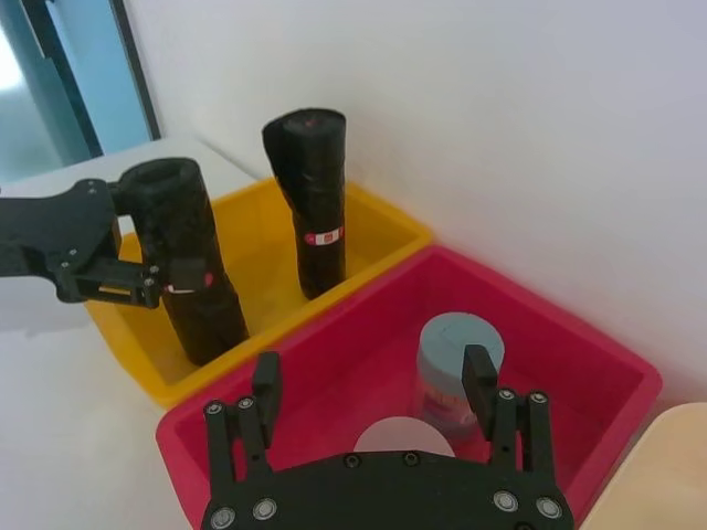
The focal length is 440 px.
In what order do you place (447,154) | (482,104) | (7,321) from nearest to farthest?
1. (482,104)
2. (447,154)
3. (7,321)

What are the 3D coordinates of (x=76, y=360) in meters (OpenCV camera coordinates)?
(-0.220, 0.076, 0.340)

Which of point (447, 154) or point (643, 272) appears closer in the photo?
point (643, 272)

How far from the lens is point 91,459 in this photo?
285 millimetres

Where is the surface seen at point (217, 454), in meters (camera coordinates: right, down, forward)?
(-0.041, 0.056, 0.128)

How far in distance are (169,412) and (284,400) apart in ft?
0.255

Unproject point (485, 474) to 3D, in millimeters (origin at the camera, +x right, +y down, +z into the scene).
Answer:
(32, 51, 105)

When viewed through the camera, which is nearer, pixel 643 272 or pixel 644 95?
pixel 644 95

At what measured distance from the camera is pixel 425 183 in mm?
359

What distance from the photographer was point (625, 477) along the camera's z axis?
253 millimetres

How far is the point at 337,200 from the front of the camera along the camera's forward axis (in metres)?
0.330

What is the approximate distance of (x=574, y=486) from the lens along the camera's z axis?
0.202 meters

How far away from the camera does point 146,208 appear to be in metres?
0.241

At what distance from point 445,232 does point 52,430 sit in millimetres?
327

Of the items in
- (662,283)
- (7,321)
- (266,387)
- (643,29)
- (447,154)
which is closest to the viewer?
(266,387)

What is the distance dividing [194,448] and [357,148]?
11.08 inches

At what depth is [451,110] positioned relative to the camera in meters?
0.310

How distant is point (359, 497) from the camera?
0.100 meters

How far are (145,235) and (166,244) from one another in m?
0.013

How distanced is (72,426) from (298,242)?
0.685 feet

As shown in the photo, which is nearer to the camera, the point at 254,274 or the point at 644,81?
the point at 644,81

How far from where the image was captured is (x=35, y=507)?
26.6 cm

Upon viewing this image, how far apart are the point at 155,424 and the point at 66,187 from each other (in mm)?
385
